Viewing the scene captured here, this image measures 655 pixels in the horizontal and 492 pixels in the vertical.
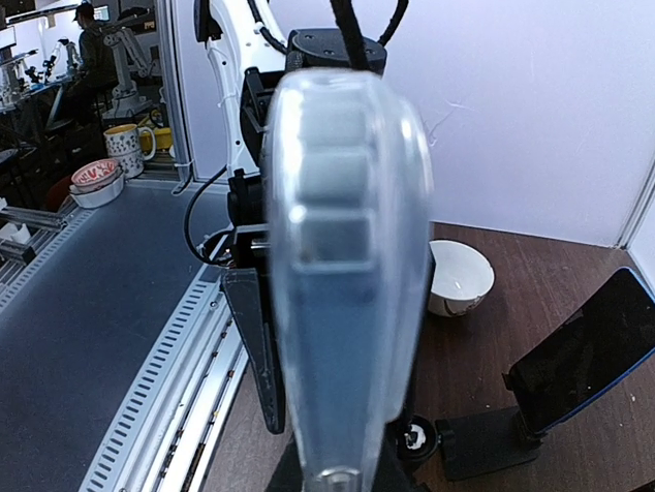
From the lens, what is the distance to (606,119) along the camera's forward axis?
494 millimetres

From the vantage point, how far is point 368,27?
0.51 metres

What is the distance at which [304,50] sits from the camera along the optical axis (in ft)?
0.57

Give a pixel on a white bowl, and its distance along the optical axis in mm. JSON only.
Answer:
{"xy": [458, 277], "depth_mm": 477}

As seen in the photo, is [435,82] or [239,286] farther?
[435,82]

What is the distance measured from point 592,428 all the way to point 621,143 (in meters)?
0.55

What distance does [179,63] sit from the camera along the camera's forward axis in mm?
590

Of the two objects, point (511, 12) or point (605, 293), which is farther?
point (511, 12)

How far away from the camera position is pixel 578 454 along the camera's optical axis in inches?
11.04

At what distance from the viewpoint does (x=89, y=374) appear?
357 mm

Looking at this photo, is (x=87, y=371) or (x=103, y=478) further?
(x=87, y=371)

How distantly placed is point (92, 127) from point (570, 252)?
3.40 metres

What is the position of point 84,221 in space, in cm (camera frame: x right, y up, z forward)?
(-51.6, 5.1, 61.9)

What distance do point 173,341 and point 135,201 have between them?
1.339 feet

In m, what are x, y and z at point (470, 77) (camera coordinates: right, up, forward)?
(0.247, 0.293, 0.525)

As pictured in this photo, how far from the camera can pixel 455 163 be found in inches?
24.60

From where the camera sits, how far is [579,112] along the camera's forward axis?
50.4 centimetres

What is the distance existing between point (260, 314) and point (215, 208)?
1.818 ft
